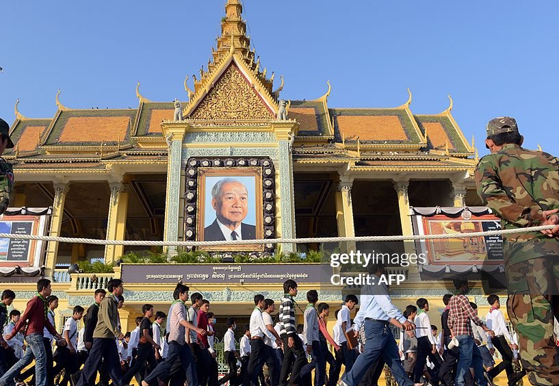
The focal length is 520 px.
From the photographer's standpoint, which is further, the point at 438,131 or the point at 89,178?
the point at 438,131

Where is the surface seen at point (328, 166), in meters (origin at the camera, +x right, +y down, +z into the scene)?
(1.96, -1.06, 20.95)

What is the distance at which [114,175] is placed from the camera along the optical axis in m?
20.6

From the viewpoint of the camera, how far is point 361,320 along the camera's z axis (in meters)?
6.26

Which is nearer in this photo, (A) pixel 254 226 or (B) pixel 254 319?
(B) pixel 254 319

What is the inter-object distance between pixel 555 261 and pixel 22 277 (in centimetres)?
1816

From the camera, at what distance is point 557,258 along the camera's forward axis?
11.3 feet

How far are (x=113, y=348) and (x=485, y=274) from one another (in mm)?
12536

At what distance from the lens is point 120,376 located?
300 inches

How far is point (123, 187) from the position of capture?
21.6m

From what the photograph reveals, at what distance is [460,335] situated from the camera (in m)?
8.04

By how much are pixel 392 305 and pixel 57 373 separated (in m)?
5.42

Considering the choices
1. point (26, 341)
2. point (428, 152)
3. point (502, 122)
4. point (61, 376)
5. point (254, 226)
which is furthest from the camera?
point (428, 152)

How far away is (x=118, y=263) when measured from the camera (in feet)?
55.3

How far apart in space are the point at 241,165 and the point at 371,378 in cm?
1220

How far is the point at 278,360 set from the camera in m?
8.21

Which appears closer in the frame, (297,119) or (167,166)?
(167,166)

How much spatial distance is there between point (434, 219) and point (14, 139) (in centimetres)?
2048

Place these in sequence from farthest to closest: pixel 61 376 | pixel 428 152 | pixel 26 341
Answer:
pixel 428 152 > pixel 61 376 > pixel 26 341

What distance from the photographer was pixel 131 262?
1630 centimetres

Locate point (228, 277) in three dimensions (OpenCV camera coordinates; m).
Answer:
(-1.59, 2.64, 16.23)

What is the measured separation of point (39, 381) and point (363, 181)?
17905 millimetres

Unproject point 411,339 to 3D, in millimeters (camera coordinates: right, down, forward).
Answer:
(2246, 2503, 9042)
